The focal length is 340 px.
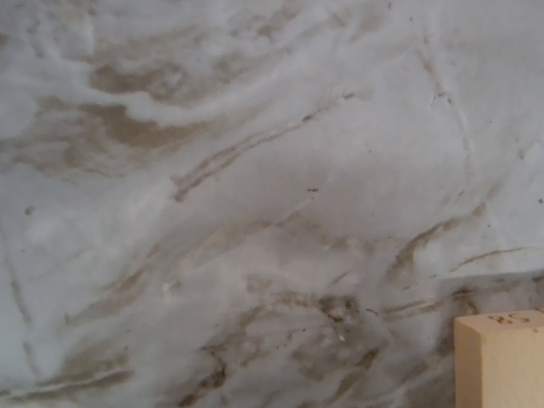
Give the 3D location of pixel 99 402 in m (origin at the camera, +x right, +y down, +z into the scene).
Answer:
(-0.047, 0.052, 0.095)

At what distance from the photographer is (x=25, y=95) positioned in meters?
0.10

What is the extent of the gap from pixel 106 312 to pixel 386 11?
10.5cm

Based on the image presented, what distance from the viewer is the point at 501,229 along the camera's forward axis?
93mm

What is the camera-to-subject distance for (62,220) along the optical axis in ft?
0.32

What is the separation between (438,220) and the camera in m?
0.09

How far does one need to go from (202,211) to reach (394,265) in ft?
0.18

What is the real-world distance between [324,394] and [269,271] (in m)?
0.04

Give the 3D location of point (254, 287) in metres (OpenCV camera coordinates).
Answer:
(-0.005, 0.022, 0.095)

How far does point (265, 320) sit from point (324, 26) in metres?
0.07

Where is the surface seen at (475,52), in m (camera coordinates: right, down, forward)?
(0.055, -0.037, 0.095)

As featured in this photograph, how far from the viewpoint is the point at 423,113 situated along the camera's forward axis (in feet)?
0.31

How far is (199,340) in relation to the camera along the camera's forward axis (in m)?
0.10

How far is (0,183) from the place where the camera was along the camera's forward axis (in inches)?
3.87

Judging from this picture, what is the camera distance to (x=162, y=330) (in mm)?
95

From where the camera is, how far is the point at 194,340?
0.312 feet

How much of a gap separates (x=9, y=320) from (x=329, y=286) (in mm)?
86

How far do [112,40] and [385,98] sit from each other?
0.07 metres
